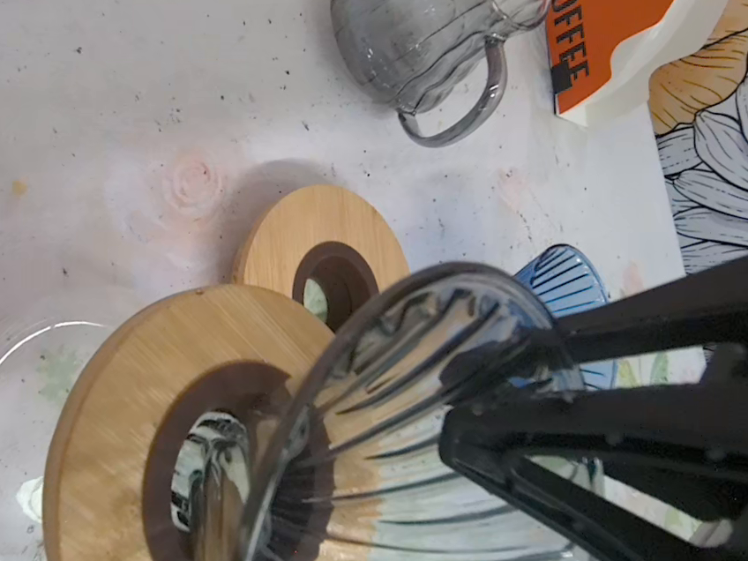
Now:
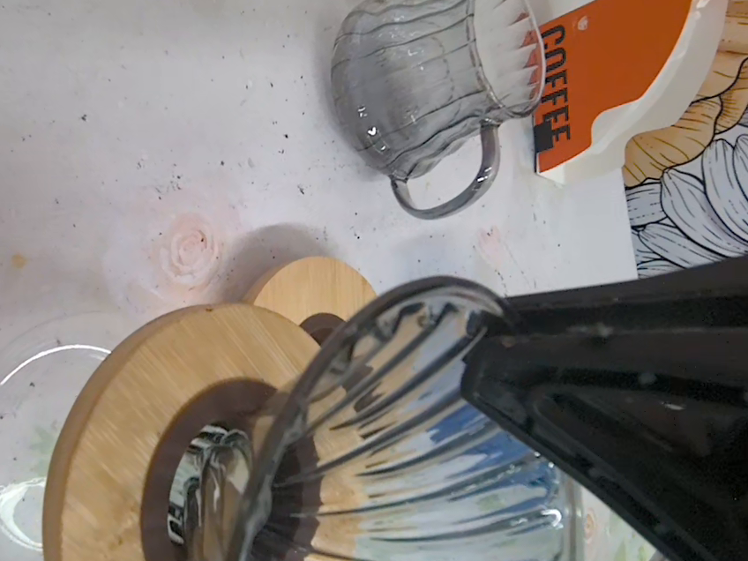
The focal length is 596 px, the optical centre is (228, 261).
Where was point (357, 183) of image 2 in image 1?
[364, 121]
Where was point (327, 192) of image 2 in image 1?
[333, 129]
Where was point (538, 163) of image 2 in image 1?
[557, 104]
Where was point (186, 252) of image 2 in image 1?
[189, 184]
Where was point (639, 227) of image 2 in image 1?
[673, 175]
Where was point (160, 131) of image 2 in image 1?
[157, 65]
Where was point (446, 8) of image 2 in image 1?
out of view
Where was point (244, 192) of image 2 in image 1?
[246, 127]
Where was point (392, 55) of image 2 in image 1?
out of view
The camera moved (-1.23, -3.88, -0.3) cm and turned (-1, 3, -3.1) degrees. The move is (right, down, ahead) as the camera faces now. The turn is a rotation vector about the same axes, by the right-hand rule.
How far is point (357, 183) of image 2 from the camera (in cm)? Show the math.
Same point in image 1: (364, 121)
Lens distortion: small, but non-square pixels can throw off triangulation
Estimated depth ~ 38.7 cm
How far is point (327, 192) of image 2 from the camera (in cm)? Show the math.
Same point in image 1: (333, 129)
Lens distortion: small, but non-square pixels can throw off triangulation
Estimated depth ~ 37.0 cm
